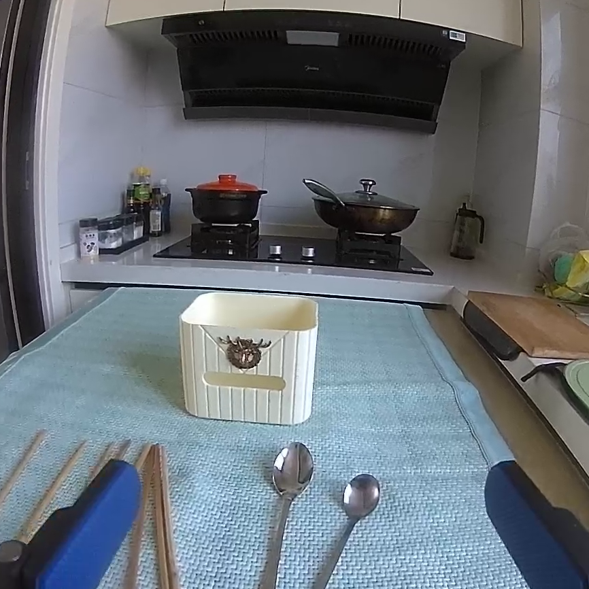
Prompt: width of the box seen at 247,347 (inches)? No need to be exact.
Response: About 6 inches

Prompt: Give an estimate of the distance between the box seen at 247,347 and the red-lidded pot seen at 224,200. (Unit: inches) No need to be exact.
Response: About 32 inches

